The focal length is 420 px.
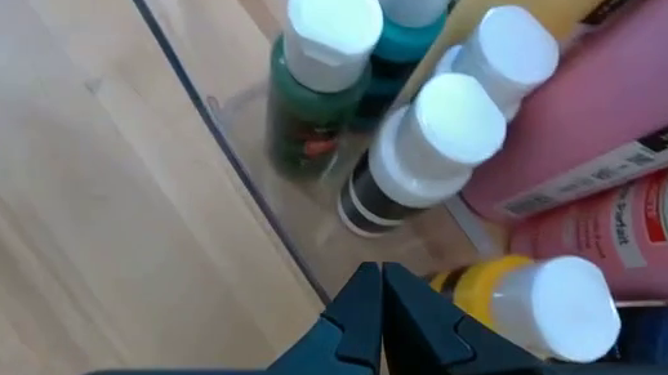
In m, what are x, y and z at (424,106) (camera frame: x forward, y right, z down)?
(0.113, 0.025, -0.022)

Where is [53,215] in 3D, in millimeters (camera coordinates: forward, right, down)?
(183, -122, 12)

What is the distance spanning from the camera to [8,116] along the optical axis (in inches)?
7.53

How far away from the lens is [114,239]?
0.185m

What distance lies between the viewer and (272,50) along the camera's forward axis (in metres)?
0.136

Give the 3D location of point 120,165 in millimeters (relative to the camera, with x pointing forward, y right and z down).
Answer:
(194, -98, -10)

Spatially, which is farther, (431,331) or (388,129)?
(388,129)

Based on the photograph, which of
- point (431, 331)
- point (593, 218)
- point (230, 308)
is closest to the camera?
point (431, 331)

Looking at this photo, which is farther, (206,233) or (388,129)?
(206,233)

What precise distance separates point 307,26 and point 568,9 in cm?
8.0

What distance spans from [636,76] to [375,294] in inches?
3.84

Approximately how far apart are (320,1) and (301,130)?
0.048 metres

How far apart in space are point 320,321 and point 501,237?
171 mm

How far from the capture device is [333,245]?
20.0cm

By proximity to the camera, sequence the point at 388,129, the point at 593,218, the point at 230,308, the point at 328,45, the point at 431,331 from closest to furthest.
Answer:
the point at 431,331 < the point at 328,45 < the point at 388,129 < the point at 593,218 < the point at 230,308

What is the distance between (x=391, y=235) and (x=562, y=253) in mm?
77

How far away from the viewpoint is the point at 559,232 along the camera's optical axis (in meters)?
0.177

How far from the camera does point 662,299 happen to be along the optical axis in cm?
14.7

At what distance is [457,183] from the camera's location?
132 millimetres

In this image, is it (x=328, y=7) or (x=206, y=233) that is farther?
(x=206, y=233)

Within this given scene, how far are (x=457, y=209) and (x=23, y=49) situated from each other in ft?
0.735

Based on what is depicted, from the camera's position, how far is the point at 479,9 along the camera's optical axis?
147mm

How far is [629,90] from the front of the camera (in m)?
0.117
